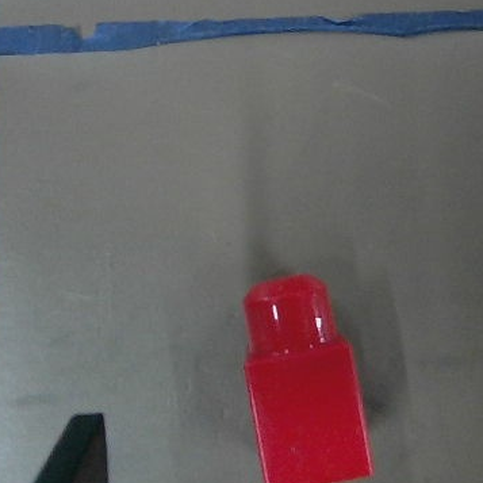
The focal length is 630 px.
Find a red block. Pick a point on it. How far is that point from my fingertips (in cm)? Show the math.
Where the fingertips would meet: pixel (295, 429), depth: about 16.0 cm
Red block: pixel (301, 368), depth: about 17.8 cm
Ahead = object depth - fingertip depth = 17.8 - 16.0 = 1.8 cm
Right of the fingertips: about 0.3 cm
Down from the fingertips: about -1.0 cm
Straight-line distance = sqrt(ahead^2 + right^2 + down^2) = sqrt(1.8^2 + 0.3^2 + (-1.0)^2) = 2.1 cm
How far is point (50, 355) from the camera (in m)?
0.207
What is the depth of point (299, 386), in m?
0.178
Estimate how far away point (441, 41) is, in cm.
21.0
